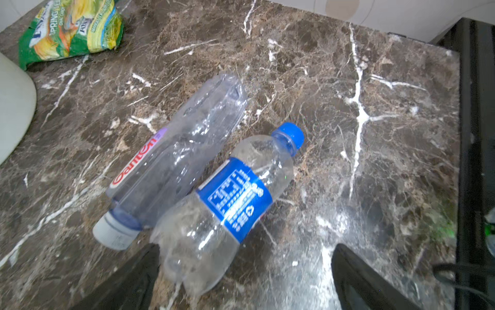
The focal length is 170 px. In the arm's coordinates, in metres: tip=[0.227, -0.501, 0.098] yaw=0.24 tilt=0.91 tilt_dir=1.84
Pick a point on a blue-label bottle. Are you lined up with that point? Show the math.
Blue-label bottle: at (235, 198)
Spot straight below the gripper: (247, 249)
Gap right in the picture ≈ -0.007 m
Gap up in the picture ≈ 0.033 m
Picture right, in the arm's axes = (cos(yaw), sin(yaw)) = (cos(0.24), sin(0.24)) = (0.971, 0.238)
Picture up, in the arm's axes = (-sin(yaw), cos(yaw)) = (-0.238, 0.971)
Move = gap right × picture right + gap up × picture up = -0.007 × (0.971, 0.238) + 0.033 × (-0.238, 0.971) = (-0.015, 0.030) m
Target = tip + move = (0.227, -0.501) + (-0.015, 0.030) = (0.212, -0.471) m
Distance to move = √((-0.015)² + 0.030²) = 0.034 m
Lined up (within 0.02 m)? 0.034 ≥ 0.02, so no
